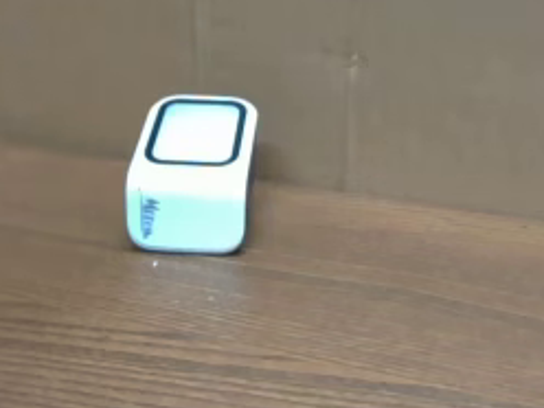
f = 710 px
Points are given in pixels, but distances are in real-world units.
- How far off is the point at (494, 279) from the point at (406, 128)? Roughly is fine. Answer in a sentence.
- Measured in 3D, the distance from the point at (406, 128) to the point at (494, 279) is 16 cm.
- What distance separates the point at (494, 279) from the camera? Roughly is fine. Answer in a sentence.
- The estimated depth of the point at (494, 279) from the camera is 51 cm.
- I'd like the distance from the camera to the point at (115, 229). Roughly is fine. Answer in a sentence.
- Seen from the camera, the point at (115, 229) lies at a depth of 58 cm.
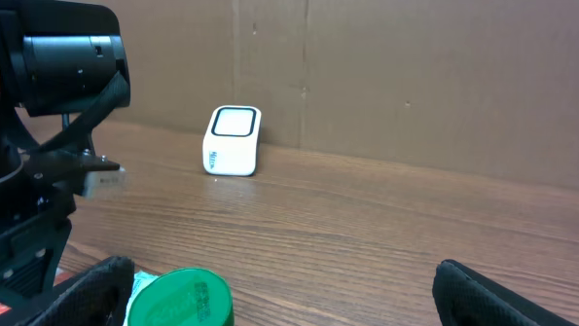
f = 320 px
- How far off is the point at (405, 161) from the point at (240, 137)? Roughly is fine. Answer in a sentence.
- Measured in 3D, the distance from the point at (240, 137) to the point at (405, 161) is 32 cm.
- What distance separates the point at (216, 16) from the camera? Roughly is fine. Answer in a sentence.
- The estimated depth of the point at (216, 16) from the camera is 60 cm.
- I'd like the distance from the camera to the point at (551, 218). Roughly is fine. Answer in a sentence.
- Seen from the camera, the point at (551, 218) lies at a depth of 47 cm.
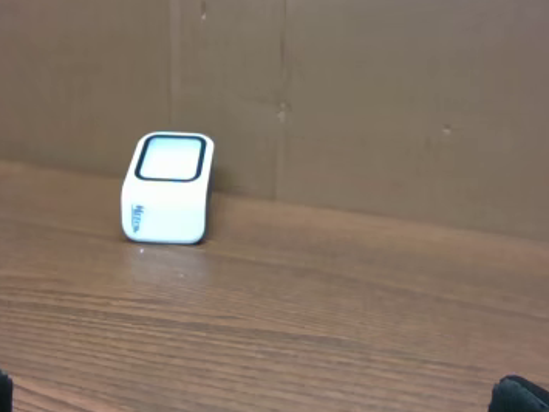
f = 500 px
- How far off is the point at (443, 398) from the point at (534, 398)? Roughly is fine. Answer in a sentence.
- Measured in 3D, the distance from the point at (534, 398) to the point at (443, 398) is 30 cm.
- What distance separates the point at (311, 307) from the camera? Roughly is fine. Answer in a sentence.
- The estimated depth of the point at (311, 307) from the camera is 44 cm.
- I'd like the distance from the camera to the point at (478, 240). Roughly is fine. Answer in a sentence.
- Seen from the camera, the point at (478, 240) lies at a depth of 59 cm.
